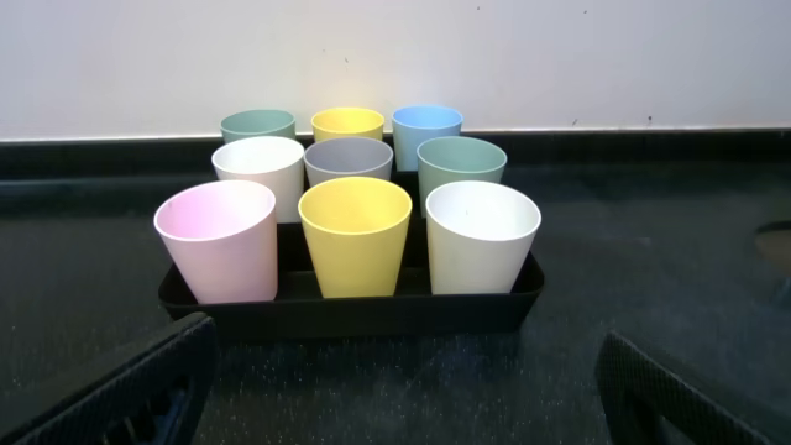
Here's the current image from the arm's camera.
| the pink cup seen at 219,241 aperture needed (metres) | 0.069 |
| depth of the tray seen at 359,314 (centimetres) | 26.6 |
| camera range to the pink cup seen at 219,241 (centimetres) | 23.6 |
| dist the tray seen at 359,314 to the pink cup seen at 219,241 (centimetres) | 9.9 |
